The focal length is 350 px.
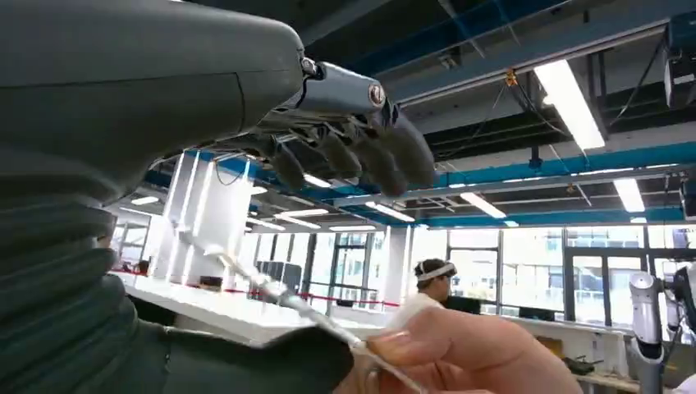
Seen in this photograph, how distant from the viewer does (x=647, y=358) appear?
1345mm

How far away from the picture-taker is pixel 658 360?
51.65 inches

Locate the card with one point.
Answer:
(271, 291)
